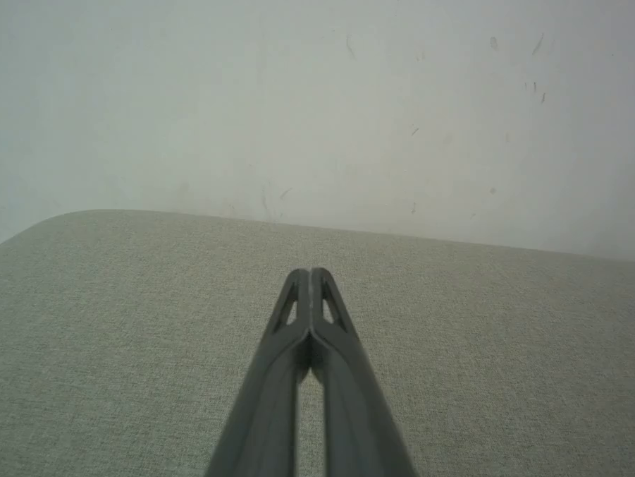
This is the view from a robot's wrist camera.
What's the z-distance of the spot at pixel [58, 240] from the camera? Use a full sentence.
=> The camera is separated from the spot at pixel [58, 240] by 39.9 centimetres.
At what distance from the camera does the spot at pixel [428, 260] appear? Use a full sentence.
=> From where the picture was taken, the spot at pixel [428, 260] is about 40.6 centimetres away.
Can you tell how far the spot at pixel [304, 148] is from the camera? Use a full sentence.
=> The depth of the spot at pixel [304, 148] is 56.3 centimetres.
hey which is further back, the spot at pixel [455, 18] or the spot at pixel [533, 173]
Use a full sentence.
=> In terms of distance to the camera, between the spot at pixel [455, 18] and the spot at pixel [533, 173] the larger belongs to the spot at pixel [533, 173].
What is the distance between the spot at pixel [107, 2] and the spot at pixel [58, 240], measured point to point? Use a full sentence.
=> The spot at pixel [58, 240] lies at a distance from the spot at pixel [107, 2] of about 34.7 centimetres.
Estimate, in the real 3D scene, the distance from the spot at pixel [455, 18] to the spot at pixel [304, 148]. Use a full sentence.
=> Between the spot at pixel [455, 18] and the spot at pixel [304, 148], the distance is 28.2 centimetres.
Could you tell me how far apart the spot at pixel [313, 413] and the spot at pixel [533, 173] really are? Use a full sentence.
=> The 3D distance between the spot at pixel [313, 413] and the spot at pixel [533, 173] comes to 53.9 centimetres.
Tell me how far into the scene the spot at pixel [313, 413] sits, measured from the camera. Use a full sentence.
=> The spot at pixel [313, 413] is at a depth of 21.7 centimetres.
